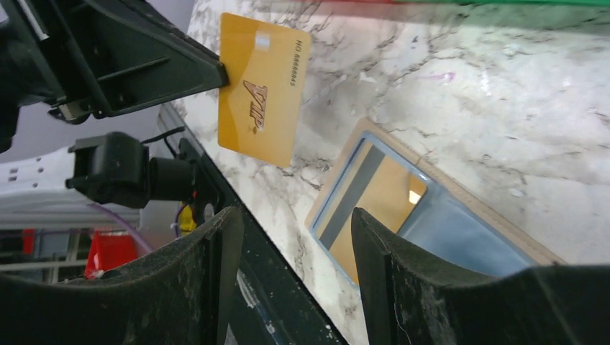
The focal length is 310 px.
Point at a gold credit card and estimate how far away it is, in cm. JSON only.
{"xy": [263, 47], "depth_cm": 16.9}
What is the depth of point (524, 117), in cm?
15.4
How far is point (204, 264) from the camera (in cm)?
9.4
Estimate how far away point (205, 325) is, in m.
0.09
